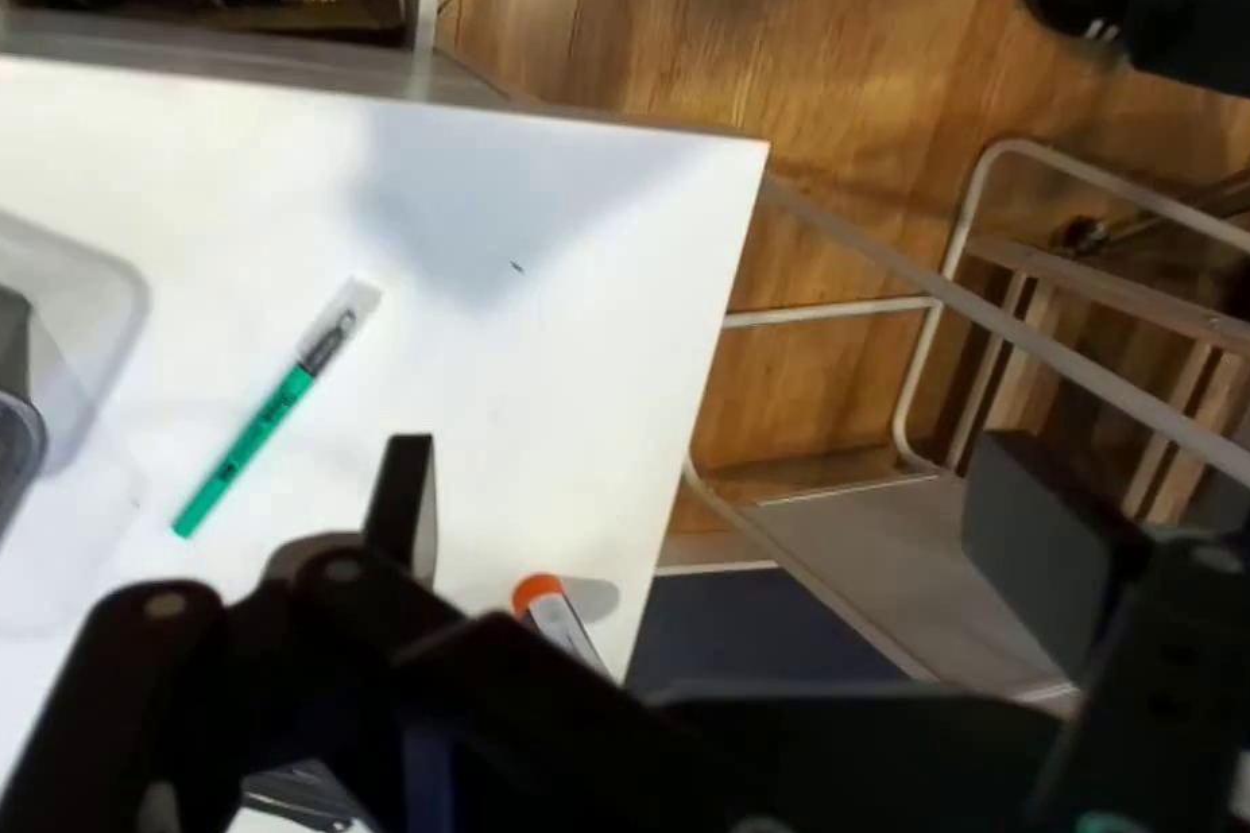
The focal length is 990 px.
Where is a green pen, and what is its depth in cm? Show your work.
Position in the image: (355, 301)
Edges: (180, 535), (367, 286)
Size in pixels = sqrt((367 - 180)**2 + (535 - 286)**2) = 311 px
Real size ~ 13.2 cm
Distance = focal length * real size / size in pixels = 990 * 13.2 / 311 = 42.0 cm
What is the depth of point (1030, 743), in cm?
8.7
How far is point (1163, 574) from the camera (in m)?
0.113
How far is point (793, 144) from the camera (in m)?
1.269
